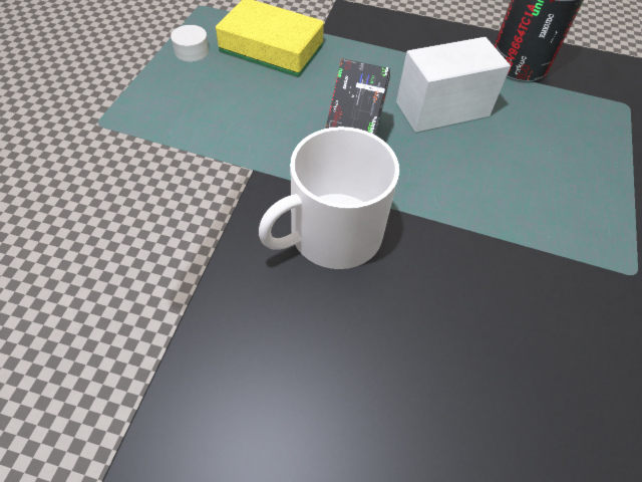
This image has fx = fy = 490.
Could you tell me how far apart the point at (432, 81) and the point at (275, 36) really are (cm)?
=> 20.3
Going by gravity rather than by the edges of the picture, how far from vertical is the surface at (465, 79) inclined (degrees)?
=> 1
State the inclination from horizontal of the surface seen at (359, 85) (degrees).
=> 42
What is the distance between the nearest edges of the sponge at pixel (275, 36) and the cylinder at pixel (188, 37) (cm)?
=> 1.2
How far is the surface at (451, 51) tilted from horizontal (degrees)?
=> 0
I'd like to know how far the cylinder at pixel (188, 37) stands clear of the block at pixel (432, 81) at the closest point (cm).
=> 24.1
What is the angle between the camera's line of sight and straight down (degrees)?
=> 34
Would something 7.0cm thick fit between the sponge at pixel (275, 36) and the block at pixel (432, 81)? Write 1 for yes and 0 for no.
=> 1
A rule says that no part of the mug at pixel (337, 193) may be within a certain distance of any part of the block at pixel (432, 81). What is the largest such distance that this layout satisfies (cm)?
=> 11.7
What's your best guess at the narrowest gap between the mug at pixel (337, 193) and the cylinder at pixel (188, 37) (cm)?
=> 25.6
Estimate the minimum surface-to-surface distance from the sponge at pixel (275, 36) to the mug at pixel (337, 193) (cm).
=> 18.4
